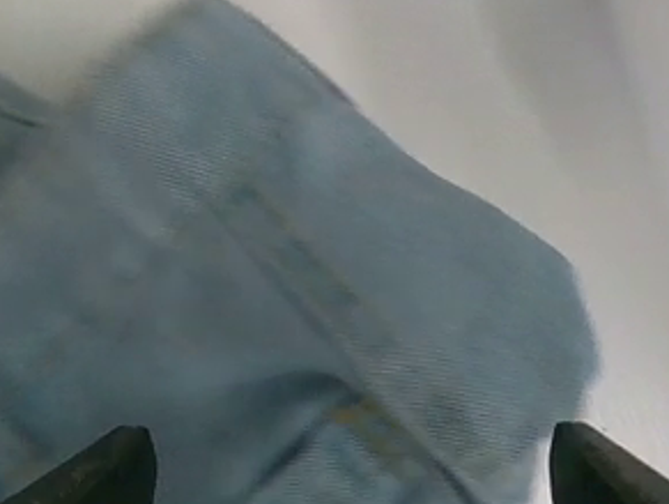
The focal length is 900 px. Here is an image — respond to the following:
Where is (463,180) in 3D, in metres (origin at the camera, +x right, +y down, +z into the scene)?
(0.046, -0.026, 0.329)

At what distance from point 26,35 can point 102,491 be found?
0.204 metres

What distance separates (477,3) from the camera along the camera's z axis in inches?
13.55

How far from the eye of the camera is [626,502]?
0.108 m

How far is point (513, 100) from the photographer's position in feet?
1.127

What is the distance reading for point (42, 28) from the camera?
28.8cm

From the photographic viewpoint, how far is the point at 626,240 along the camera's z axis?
354 millimetres

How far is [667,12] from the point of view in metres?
0.378

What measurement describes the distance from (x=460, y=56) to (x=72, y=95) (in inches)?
5.48

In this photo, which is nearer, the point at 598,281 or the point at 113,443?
the point at 113,443

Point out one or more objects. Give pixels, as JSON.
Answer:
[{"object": "denim", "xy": [194, 314]}]

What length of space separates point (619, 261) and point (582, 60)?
0.260 ft

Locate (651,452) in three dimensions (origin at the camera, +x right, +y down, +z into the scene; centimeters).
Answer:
(12.3, 7.7, 34.4)

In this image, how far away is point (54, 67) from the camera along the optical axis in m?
0.286

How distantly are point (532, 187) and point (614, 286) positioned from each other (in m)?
0.052

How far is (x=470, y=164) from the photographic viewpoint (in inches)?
13.07
